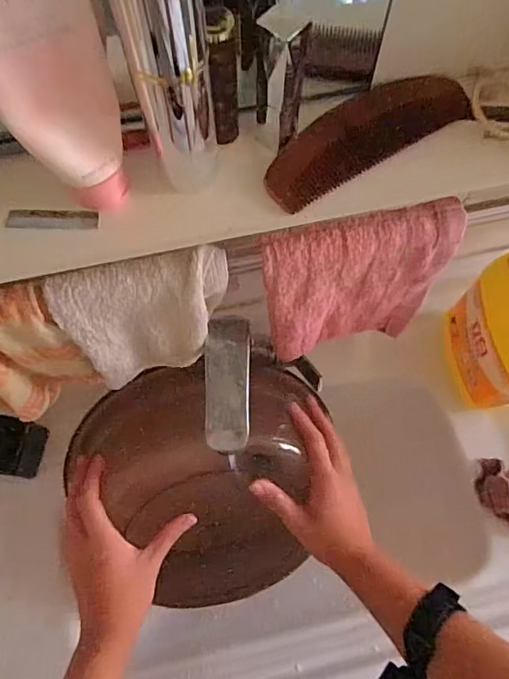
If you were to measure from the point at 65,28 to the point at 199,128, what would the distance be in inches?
3.36

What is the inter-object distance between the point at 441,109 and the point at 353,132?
62 mm

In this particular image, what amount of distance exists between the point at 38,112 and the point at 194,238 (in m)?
0.11

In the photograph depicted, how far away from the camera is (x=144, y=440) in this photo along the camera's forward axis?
0.52 metres

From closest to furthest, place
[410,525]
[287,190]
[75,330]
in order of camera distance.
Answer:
[287,190], [75,330], [410,525]

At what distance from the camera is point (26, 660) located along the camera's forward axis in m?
0.58

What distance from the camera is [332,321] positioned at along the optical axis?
51.2 cm

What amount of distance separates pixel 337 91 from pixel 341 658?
0.57 meters

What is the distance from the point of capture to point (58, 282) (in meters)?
0.36

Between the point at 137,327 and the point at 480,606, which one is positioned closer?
the point at 137,327

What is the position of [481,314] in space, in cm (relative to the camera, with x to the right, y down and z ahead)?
(25.9, -2.8, 54.9)

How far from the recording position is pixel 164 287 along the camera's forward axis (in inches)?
14.72

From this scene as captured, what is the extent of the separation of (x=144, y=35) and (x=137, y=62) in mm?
15

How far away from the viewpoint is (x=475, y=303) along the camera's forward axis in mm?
564

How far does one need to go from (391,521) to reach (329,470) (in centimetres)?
33.8

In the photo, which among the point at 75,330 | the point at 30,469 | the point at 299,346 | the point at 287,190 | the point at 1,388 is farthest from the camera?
the point at 30,469

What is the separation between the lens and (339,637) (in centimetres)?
56.3

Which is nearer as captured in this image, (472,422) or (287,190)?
(287,190)

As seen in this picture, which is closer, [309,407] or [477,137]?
[477,137]

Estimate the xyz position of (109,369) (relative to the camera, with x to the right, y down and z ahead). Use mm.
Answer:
(-132, 27, 447)

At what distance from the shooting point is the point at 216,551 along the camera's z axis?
1.812ft

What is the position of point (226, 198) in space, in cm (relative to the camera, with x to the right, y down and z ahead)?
(-1.8, -9.2, 31.6)

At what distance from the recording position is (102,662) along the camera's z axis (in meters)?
0.40
